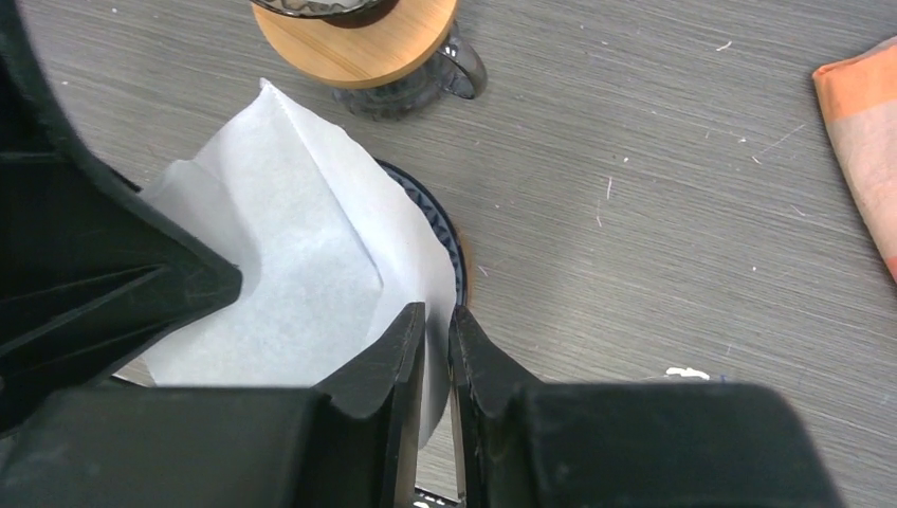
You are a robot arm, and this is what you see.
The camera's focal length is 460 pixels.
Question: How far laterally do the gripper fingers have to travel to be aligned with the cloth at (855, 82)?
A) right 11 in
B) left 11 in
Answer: A) right 11 in

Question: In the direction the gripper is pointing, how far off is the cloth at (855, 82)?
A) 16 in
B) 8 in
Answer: B) 8 in

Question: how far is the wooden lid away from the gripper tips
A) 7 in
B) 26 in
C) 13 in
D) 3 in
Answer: A) 7 in

